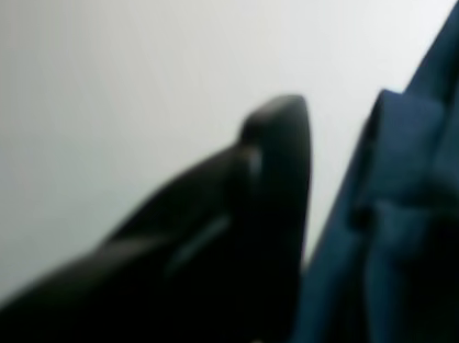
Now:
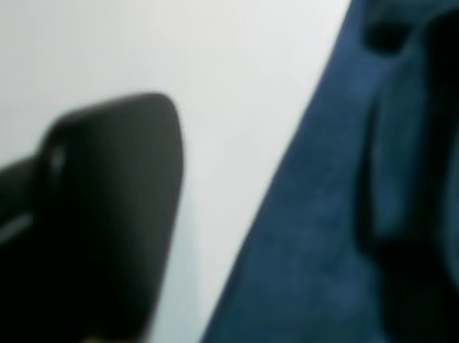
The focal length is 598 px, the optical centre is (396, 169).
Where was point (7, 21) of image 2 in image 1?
[45, 207]
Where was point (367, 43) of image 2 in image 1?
[352, 227]
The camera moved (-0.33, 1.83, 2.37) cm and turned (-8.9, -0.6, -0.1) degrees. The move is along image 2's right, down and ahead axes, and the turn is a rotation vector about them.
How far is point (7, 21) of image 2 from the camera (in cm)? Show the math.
Same point in image 1: (45, 207)
Lens distortion: small
Without the rotation = (45, 207) rotated by (8.9, 0.6, 0.1) degrees = (53, 113)
Parallax in y = 113 - 21 = 92 px
Pixels from centre = 113 - 169 = -56 px
Depth = (focal length × move down - pixels from centre × move ahead) / parallax = (598 × 1.83 - (-56) × 2.37) / 92 = (1094.34 - (-132.72)) / 92 = 1227.06 / 92 = 13.3 cm
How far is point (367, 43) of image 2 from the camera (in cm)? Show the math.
Same point in image 1: (352, 227)
Lens distortion: small
Without the rotation = (352, 227) rotated by (8.9, 0.6, 0.1) degrees = (358, 134)
Parallax in y = 134 - 43 = 91 px
Pixels from centre = 134 - 169 = -35 px
Depth = (focal length × move down - pixels from centre × move ahead) / parallax = (598 × 1.83 - (-35) × 2.37) / 91 = (1094.34 - (-82.95)) / 91 = 1177.29 / 91 = 12.9 cm
